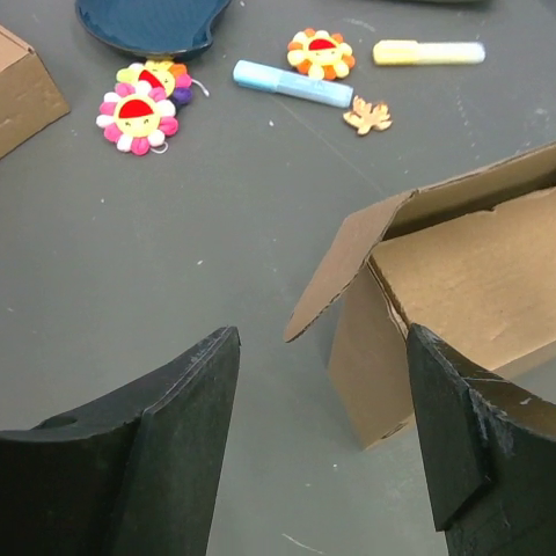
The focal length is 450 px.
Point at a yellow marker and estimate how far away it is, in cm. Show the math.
Location: (390, 52)
Opposite edges: (373, 52), (484, 52)
Span in pixels = 484 - 373 = 111 px
Actual span ≈ 11.9 cm
Depth = focal length × actual span / span in pixels = 450 × 11.9 / 111 = 48.2 cm
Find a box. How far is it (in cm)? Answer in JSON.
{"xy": [529, 254], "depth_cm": 17.4}
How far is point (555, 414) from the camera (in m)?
0.078
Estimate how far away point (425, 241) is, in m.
0.177
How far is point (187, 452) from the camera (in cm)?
9.4
